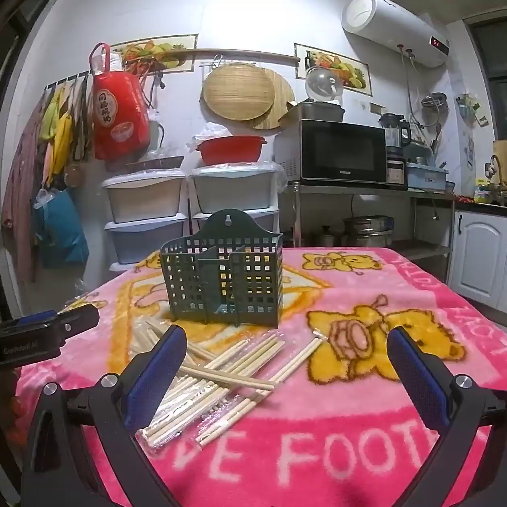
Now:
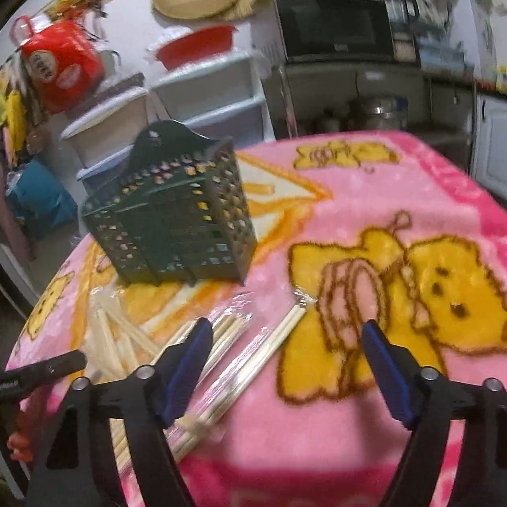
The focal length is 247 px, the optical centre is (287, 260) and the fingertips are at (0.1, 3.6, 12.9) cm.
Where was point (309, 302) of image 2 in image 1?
[323, 338]
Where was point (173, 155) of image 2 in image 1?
[237, 236]
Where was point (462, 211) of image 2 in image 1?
[424, 295]
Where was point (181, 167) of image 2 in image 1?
[242, 245]
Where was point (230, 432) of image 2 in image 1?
[280, 398]
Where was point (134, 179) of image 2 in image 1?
[200, 243]
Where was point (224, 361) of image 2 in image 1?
[271, 363]
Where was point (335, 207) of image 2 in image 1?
[337, 292]
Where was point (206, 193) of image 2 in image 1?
[272, 262]
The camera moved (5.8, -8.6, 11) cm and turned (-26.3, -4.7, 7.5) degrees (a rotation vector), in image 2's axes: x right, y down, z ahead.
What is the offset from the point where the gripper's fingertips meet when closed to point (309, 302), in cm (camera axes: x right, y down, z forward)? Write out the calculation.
In image 1: (323, 338)
Lens distortion: small
With the camera's turn undone = (323, 338) rotated by (26.3, 4.7, -7.5) degrees = (345, 216)
Shift in y = 216 - 302 = -86 px
Pixels from centre = 216 - 260 = -44 px
Depth = (focal length * move down - pixels from centre * move ahead) / shift = (247 * (-8.6) - (-44) * 11) / (-86) = (-2124.2 - (-484)) / (-86) = -1640.2 / (-86) = 19.1 cm
Right of the camera = (x - centre x) * depth / focal length = (309 - 287) * 19.1 / 247 = 1.7 cm
Down from the camera = (y - centre y) * depth / focal length = (302 - 260) * 19.1 / 247 = 3.2 cm
From the fingertips = (right, down, depth) - fingertips = (1.7, 3.2, 19.1) - (0.1, 3.6, 12.9) = (1.6, -0.4, 6.2) cm
If I closed now, would that point be between the fingertips? no
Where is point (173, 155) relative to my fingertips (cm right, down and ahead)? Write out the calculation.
In image 1: (237, 236)
Lens distortion: too large to triangulate
Estimated depth: about 22.4 cm
Right of the camera: about -12.1 cm
Down from the camera: about -11.2 cm
From the fingertips = (right, down, depth) - fingertips = (-12.1, -11.2, 22.4) - (0.1, 3.6, 12.9) = (-12.2, -14.8, 9.5) cm
If I closed now, would that point be between the fingertips? no
